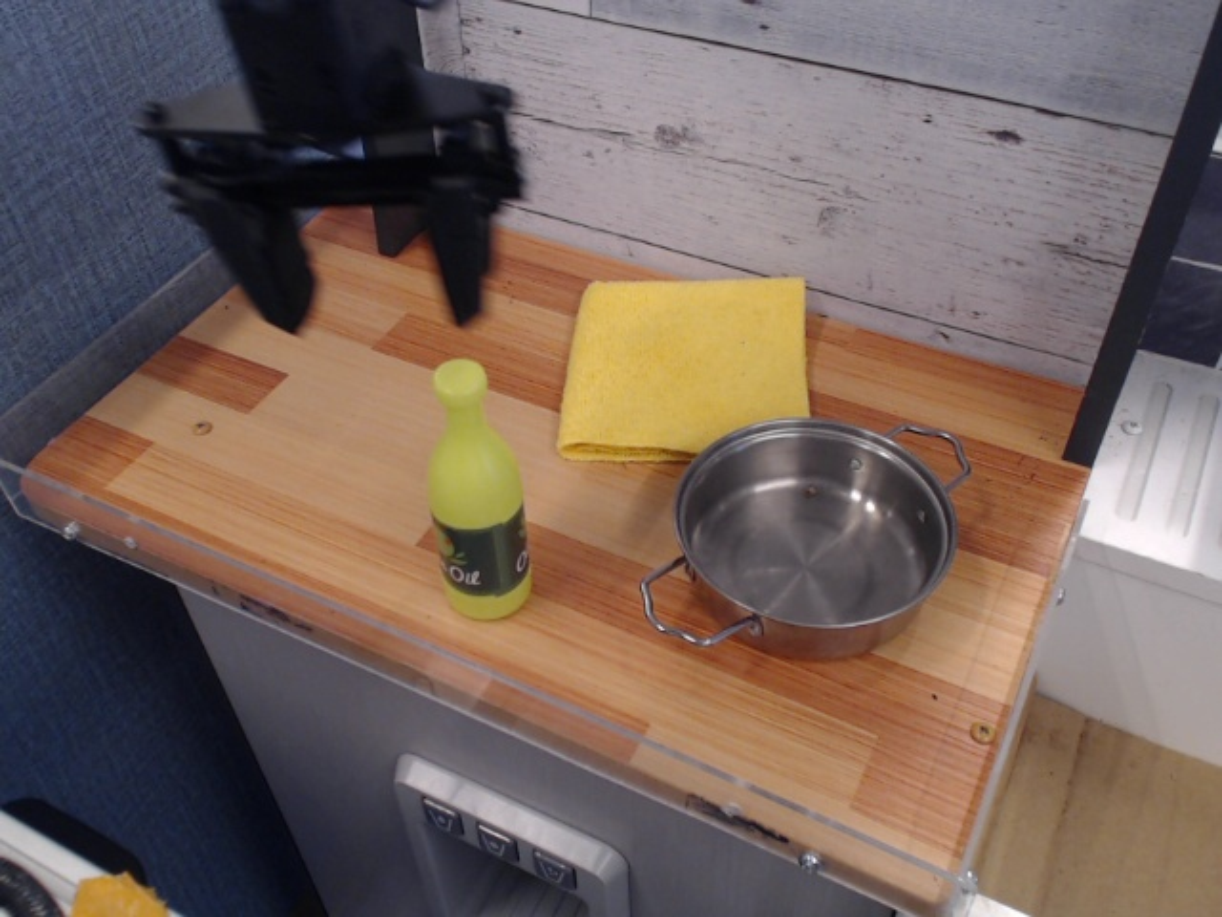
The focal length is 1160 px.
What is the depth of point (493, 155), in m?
0.31
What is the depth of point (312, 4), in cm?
27.3
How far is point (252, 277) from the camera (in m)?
0.33
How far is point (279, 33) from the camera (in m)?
0.28
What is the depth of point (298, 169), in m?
0.32
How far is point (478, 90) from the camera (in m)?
0.30
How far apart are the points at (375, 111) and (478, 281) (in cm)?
5.4
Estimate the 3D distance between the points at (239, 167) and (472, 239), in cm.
6.9
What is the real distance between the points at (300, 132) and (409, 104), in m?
0.03
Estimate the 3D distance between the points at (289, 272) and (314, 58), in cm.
8.1
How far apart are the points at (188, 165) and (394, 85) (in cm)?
6.3
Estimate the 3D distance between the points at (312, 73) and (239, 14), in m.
0.02
